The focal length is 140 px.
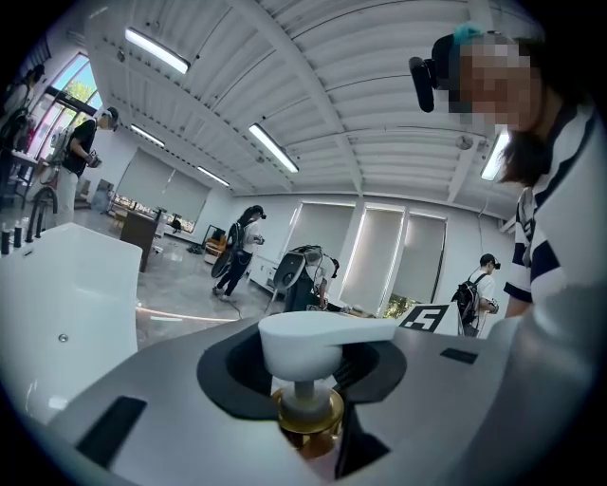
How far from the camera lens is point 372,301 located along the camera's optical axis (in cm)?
237.8

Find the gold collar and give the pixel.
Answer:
[309,427]

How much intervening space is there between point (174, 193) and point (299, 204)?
4614mm

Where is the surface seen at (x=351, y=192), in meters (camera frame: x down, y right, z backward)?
(-1.110, 1.081, -2.874)

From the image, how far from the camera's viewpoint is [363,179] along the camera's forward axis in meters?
2.622

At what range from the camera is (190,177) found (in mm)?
4239

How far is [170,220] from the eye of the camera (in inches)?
164.52

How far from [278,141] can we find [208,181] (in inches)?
149.96

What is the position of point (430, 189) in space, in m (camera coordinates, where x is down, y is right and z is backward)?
(-0.994, 2.346, -1.987)

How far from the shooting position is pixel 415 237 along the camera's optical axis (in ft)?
7.396

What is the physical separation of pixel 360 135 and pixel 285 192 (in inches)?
104.91

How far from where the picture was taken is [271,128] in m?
2.030

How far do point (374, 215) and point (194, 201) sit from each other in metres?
5.836

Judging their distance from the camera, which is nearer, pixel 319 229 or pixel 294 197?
pixel 319 229

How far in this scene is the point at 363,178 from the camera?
8.492ft

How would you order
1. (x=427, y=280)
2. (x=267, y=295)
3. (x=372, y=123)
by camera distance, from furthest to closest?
(x=267, y=295) > (x=427, y=280) > (x=372, y=123)

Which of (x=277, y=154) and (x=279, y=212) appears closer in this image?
(x=277, y=154)

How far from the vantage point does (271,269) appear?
2942mm
